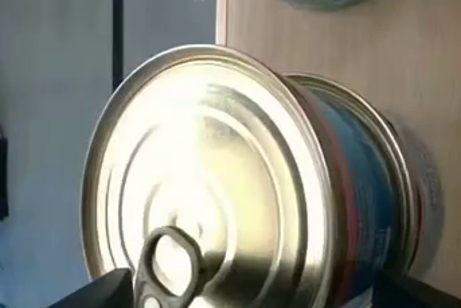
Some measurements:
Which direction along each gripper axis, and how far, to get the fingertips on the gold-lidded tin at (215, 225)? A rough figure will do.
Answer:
Should be 11 mm left, 18 mm up and 1 mm back.
